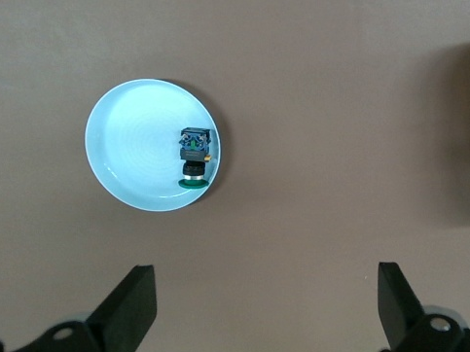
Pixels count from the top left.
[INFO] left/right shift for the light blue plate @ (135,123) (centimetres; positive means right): -20.8
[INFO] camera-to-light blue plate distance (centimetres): 52.1
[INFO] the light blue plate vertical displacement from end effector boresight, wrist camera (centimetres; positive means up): 3.7
